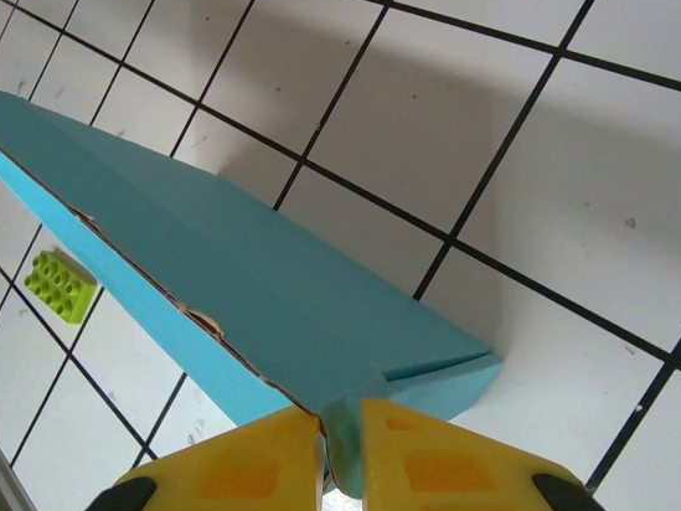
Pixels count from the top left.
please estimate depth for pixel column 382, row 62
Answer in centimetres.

approximately 26.7 cm

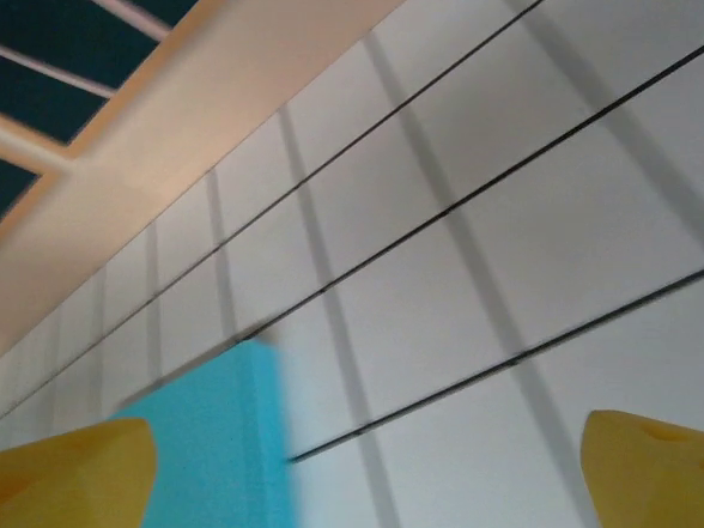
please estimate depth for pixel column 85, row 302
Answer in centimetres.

approximately 54.9 cm

